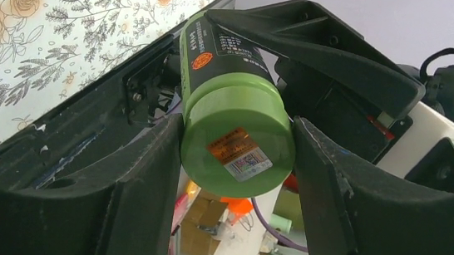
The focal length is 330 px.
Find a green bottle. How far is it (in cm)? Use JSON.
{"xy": [237, 144], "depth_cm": 13.4}
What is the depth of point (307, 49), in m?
0.18
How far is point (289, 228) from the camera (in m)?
2.66
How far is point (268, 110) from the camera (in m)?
0.13
